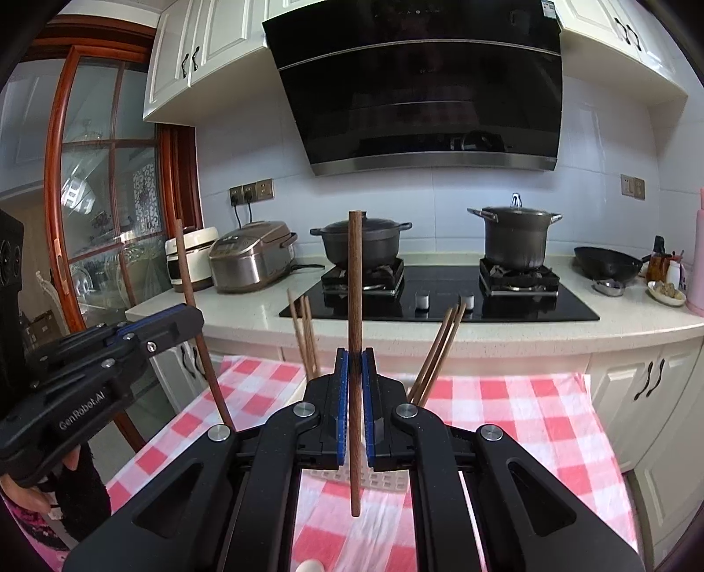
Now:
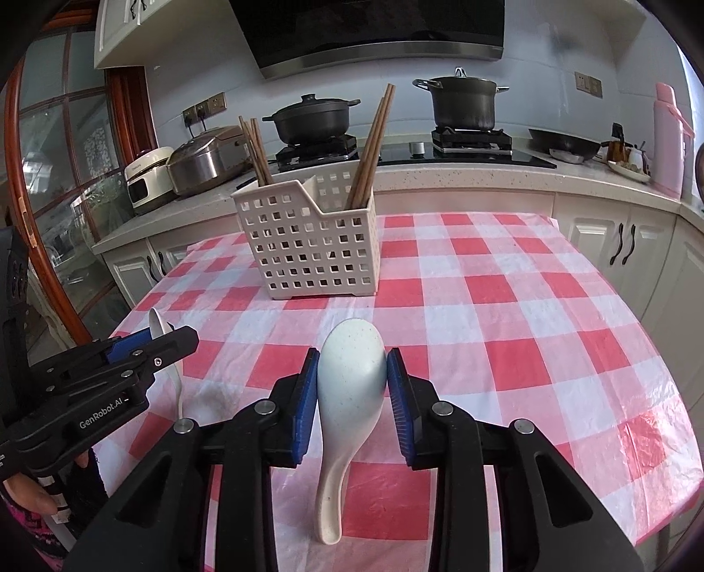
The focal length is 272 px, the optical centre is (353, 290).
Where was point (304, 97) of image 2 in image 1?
[354, 214]
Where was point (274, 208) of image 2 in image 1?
hidden
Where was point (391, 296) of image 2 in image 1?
hidden
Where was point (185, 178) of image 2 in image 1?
[226, 275]
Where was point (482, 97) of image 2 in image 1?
[536, 235]
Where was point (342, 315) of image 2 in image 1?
[375, 510]
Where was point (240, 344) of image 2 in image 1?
hidden
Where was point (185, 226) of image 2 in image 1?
[223, 338]
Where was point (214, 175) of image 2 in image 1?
[257, 280]
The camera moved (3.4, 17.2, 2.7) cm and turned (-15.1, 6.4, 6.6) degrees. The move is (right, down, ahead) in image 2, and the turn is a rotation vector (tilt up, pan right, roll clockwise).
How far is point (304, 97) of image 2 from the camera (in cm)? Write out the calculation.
In image 1: (354, 214)
Lens distortion: too large to triangulate
Depth ≈ 65.5 cm
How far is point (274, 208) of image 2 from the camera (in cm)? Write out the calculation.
In image 1: hidden, so can't triangulate
Depth ≈ 26.9 cm
